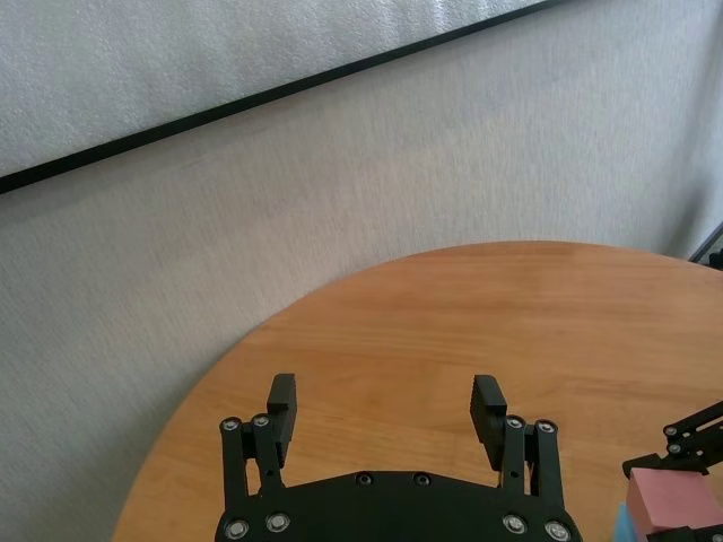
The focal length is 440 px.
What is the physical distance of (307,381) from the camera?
1.431ft

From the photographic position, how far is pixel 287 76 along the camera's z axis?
0.456 meters

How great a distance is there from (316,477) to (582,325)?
0.274 metres

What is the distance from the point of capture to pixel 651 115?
1.079m

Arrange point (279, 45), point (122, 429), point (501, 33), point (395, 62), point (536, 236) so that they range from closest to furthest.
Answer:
point (279, 45) → point (122, 429) → point (395, 62) → point (501, 33) → point (536, 236)

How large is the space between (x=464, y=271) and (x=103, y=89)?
41.0 centimetres

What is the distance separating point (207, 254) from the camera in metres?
0.481

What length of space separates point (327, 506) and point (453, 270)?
0.462 meters

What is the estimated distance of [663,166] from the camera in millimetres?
1219

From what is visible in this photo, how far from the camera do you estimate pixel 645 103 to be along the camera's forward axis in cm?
104.4

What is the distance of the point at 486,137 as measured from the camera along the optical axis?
0.714m

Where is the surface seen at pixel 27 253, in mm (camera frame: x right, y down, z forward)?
(-284, -19, 379)

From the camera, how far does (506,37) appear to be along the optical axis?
0.680m

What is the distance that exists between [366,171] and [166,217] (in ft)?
0.852

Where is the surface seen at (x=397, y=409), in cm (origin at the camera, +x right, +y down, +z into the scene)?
(3.5, 11.4, 37.9)

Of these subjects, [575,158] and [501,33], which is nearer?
[501,33]

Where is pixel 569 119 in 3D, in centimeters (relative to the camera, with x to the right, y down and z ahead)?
(41.6, -30.5, 85.6)

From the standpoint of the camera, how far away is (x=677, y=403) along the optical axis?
0.320m

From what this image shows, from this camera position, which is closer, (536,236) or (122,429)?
(122,429)

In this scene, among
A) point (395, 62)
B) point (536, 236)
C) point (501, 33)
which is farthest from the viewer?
point (536, 236)

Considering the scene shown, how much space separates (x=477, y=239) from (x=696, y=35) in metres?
0.914

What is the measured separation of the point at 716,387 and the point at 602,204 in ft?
2.717

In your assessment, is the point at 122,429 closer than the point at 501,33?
Yes
